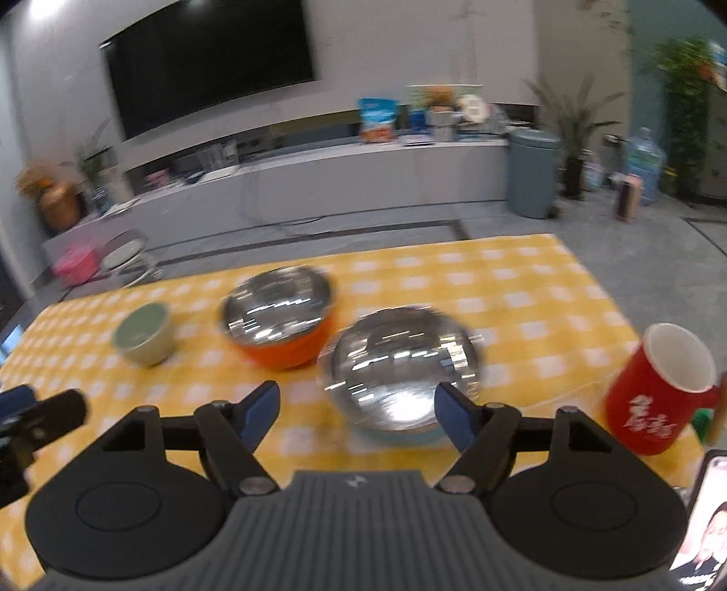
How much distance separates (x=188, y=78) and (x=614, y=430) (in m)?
1.960

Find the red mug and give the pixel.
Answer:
(658, 390)

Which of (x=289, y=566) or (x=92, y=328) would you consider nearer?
(x=289, y=566)

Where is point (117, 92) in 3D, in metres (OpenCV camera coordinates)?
(-1.334, -1.187, 1.238)

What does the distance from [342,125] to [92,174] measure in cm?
155.9

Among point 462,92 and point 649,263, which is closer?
point 649,263

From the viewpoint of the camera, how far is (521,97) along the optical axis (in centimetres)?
141.8

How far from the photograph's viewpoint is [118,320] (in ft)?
1.554

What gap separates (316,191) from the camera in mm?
1548

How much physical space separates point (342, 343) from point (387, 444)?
0.094 m

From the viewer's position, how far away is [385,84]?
1.429 meters

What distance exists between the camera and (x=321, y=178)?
150.9 cm

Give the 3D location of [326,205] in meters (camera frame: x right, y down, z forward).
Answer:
(-0.156, -0.486, 1.593)

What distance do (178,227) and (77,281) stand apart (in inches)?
31.29

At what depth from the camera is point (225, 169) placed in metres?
1.576

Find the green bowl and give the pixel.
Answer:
(141,334)

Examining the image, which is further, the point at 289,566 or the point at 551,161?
the point at 551,161

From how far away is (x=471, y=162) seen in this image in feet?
4.723

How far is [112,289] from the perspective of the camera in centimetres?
144.5

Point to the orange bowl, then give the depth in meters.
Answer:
(279,313), 0.365 meters
